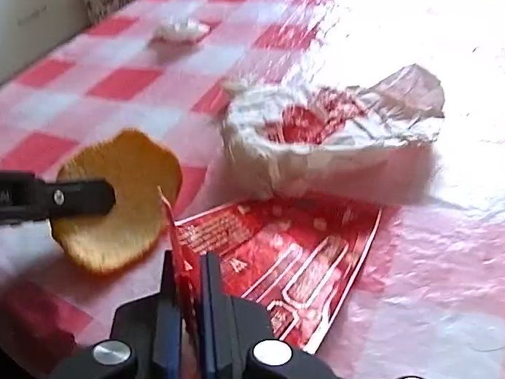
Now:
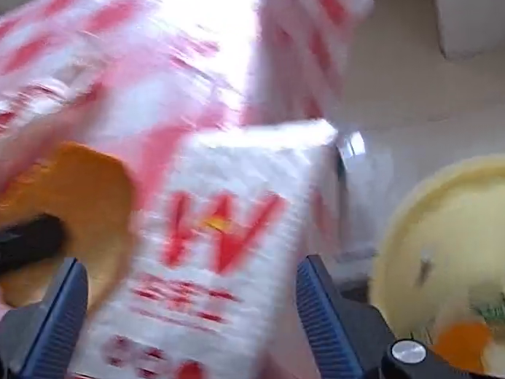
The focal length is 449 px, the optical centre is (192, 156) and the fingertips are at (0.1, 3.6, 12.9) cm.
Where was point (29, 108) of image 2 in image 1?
[342, 122]
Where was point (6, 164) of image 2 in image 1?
[324, 177]
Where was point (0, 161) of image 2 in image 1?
[316, 173]
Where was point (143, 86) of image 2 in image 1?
[485, 164]
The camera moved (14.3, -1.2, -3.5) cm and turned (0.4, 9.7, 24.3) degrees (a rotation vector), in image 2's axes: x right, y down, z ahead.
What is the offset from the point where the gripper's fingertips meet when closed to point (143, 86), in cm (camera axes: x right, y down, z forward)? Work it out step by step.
Match in image 1: (485, 164)
Lens distortion: too large to triangulate
Depth by eye: about 27.7 cm
Right of the camera = (x - centre x) * depth / focal length = (143 - 192) * 27.7 / 449 = -3.0 cm
Down from the camera = (y - centre y) * depth / focal length = (86 - 156) * 27.7 / 449 = -4.3 cm
Offset = (right, down, depth) - fingertips = (-3.0, -4.3, 27.7) - (0.1, 3.6, 12.9) = (-3.1, -7.9, 14.8) cm
Between the fingers? no
